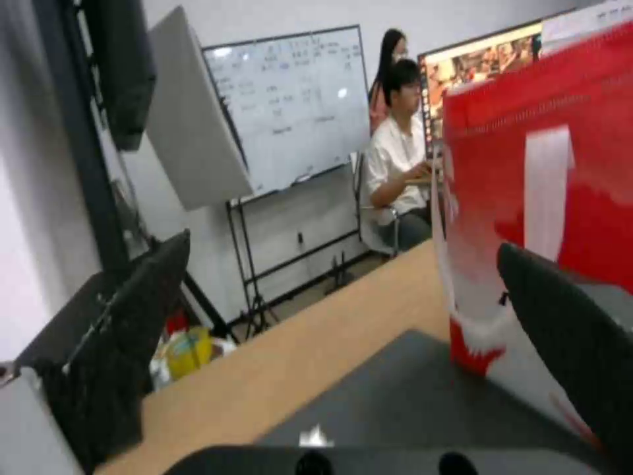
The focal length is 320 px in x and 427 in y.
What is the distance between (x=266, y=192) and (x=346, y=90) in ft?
3.642

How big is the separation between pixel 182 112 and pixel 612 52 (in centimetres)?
155.4

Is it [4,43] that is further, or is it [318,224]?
[318,224]

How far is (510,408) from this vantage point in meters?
0.358

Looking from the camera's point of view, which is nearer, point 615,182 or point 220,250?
point 615,182

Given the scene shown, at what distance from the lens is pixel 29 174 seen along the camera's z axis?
57.2 centimetres

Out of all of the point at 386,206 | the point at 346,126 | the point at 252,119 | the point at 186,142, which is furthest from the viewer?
the point at 346,126

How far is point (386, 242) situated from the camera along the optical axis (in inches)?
83.25

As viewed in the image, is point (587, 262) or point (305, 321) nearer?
point (587, 262)

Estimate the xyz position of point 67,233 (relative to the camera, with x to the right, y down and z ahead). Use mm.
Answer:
(-554, -6, 696)

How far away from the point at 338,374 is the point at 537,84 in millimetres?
386

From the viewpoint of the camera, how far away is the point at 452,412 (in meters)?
0.374

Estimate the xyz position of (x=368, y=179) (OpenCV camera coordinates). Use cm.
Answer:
(32.7, -28.0, 202.7)

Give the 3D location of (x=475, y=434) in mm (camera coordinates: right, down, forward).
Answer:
(170, 159, 339)

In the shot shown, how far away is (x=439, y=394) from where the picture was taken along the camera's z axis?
1.326 feet

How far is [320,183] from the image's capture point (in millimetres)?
3234

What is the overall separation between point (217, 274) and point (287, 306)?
674mm

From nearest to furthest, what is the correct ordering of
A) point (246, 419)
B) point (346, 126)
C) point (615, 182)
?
point (615, 182), point (246, 419), point (346, 126)

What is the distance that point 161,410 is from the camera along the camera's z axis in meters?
0.529

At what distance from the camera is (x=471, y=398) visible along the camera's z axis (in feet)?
1.269

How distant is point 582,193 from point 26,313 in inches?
27.49

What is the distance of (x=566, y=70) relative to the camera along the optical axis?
209mm

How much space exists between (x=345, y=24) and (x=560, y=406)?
3.259 meters
